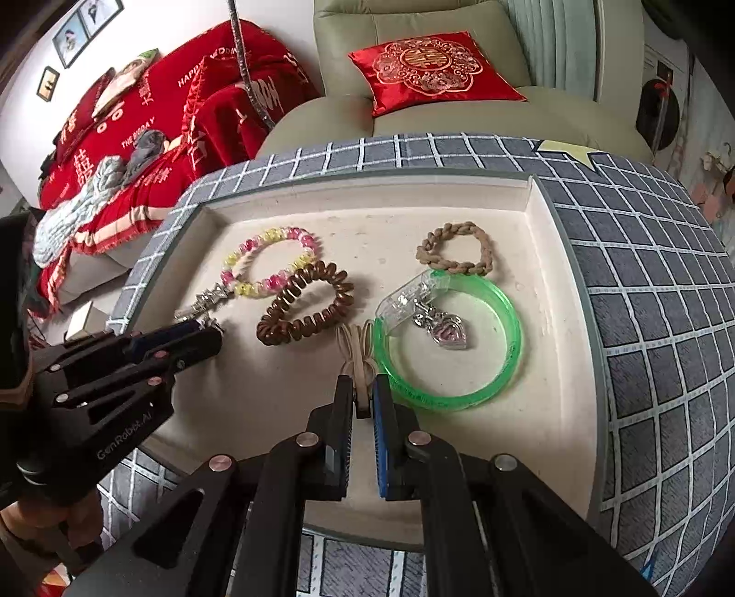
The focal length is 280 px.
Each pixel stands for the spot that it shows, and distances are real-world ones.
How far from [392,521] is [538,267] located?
0.166m

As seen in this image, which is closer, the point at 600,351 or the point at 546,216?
the point at 600,351

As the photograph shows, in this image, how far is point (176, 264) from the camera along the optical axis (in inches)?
8.16

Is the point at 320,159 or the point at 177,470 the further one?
the point at 320,159

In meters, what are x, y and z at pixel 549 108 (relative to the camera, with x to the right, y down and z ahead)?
(0.479, -0.519, 0.444)

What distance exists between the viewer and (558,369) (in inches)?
4.69

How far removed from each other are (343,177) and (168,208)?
2.968 ft

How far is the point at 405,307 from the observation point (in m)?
0.144

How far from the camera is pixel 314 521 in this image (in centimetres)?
8.7

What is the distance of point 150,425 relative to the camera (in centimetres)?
8.6

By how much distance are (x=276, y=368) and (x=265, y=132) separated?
727mm

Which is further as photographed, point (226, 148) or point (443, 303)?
point (226, 148)

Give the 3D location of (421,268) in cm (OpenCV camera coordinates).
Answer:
(3.8, -2.7, 16.9)

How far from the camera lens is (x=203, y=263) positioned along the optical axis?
0.223 meters

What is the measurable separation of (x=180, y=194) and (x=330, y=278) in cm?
89.9

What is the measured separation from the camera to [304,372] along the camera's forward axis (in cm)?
14.8

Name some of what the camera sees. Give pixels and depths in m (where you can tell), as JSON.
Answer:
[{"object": "green bangle", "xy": [500, 368]}, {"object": "heart charm", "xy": [432, 316], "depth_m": 0.142}, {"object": "thin beige elastic band", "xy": [355, 353]}]

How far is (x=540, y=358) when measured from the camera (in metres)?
0.125
